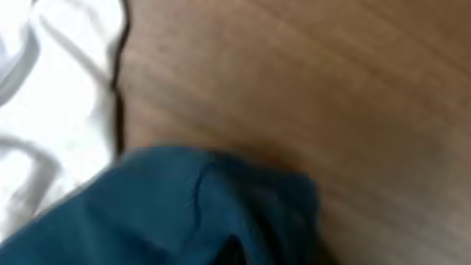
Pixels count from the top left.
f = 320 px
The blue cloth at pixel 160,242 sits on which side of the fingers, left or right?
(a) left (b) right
a
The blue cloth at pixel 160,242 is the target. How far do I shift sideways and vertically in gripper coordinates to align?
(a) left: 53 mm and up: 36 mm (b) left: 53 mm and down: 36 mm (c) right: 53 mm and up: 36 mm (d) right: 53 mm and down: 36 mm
b
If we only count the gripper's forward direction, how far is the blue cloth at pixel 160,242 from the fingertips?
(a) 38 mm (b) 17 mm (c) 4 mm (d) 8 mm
a
